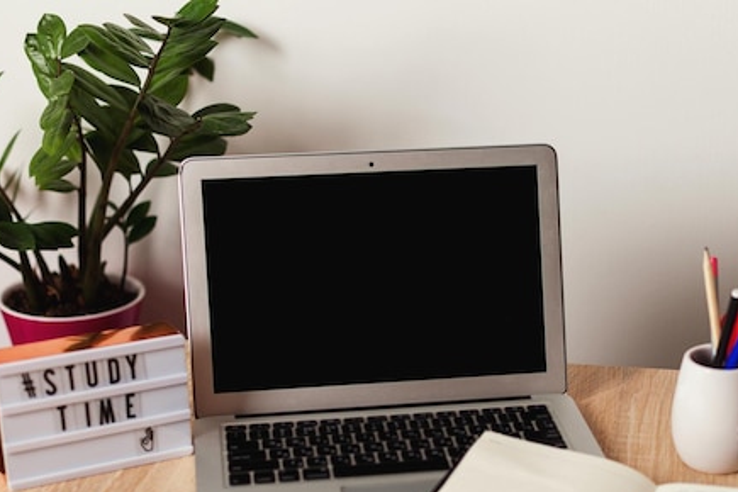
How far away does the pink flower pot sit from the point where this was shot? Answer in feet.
6.0 feet

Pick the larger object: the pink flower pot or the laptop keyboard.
the laptop keyboard

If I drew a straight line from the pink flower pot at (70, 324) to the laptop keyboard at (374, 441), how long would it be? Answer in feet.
1.4 feet

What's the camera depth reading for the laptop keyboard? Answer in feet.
5.0 feet

